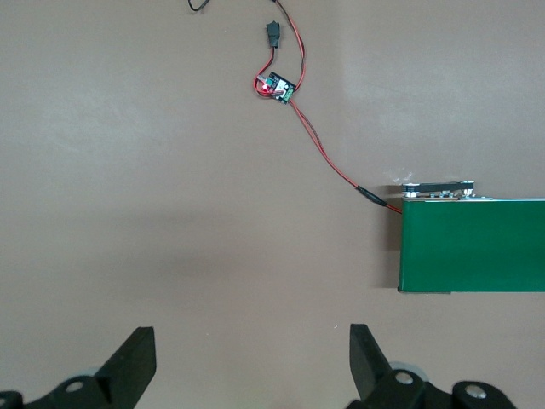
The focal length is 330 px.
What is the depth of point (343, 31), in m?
0.539
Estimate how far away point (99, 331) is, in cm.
65.9
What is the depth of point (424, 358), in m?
0.625
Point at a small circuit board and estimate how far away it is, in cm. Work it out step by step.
Location: (278, 85)
Edge pixels: (265, 80), (292, 96)
Apparent span = sqrt((292 - 265)^2 + (96 - 80)^2) = 31 px
Real span ≈ 5.1 cm
Depth = focal length * real span / apparent span = 330 * 5.1 / 31 = 54.3 cm
